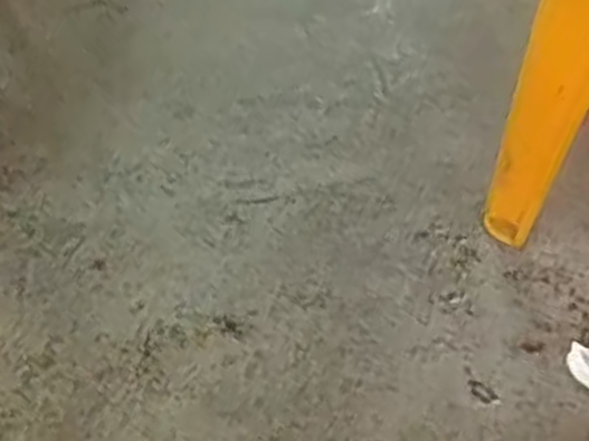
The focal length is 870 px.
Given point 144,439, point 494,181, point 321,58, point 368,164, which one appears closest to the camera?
point 144,439

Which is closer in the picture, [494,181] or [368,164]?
[494,181]

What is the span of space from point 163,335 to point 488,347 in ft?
1.180

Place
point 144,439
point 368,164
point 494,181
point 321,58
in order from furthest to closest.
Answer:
point 321,58
point 368,164
point 494,181
point 144,439

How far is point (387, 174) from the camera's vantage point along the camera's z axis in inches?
46.30

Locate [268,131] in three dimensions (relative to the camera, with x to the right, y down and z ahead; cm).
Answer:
(-3.6, -12.3, 120.7)

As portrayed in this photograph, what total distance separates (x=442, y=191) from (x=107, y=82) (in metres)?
0.540

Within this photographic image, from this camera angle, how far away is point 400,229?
110.0cm

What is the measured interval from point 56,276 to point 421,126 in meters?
0.545

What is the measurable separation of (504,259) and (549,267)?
52 mm

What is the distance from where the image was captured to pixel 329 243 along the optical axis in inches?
42.58

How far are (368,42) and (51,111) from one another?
491 millimetres

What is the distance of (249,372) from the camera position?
95.1 cm

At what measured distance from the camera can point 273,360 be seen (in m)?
0.960

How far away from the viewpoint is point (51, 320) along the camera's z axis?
3.230 ft

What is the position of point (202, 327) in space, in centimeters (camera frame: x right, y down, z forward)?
(-10.3, 12.1, 98.4)

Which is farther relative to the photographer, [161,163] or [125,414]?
[161,163]

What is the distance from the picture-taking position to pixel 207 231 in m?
1.095

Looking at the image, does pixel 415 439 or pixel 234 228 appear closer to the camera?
pixel 415 439

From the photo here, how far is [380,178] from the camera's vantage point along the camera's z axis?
46.02 inches

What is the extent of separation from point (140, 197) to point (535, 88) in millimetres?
496

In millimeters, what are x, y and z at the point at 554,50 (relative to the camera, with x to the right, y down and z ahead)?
(276, -181, 947)

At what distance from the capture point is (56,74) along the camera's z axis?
1332mm
